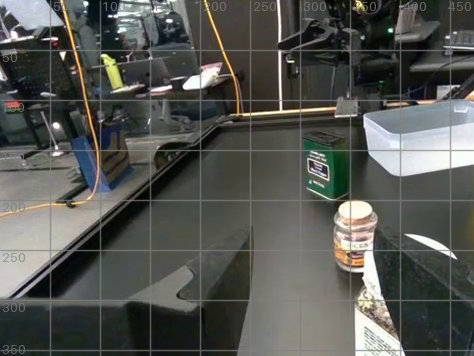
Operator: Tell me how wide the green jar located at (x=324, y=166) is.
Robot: 0.056 m.
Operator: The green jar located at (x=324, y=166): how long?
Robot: 0.092 m.
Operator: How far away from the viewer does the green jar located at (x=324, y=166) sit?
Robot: 0.423 m.
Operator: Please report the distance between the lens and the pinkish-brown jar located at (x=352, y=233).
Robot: 0.291 m.
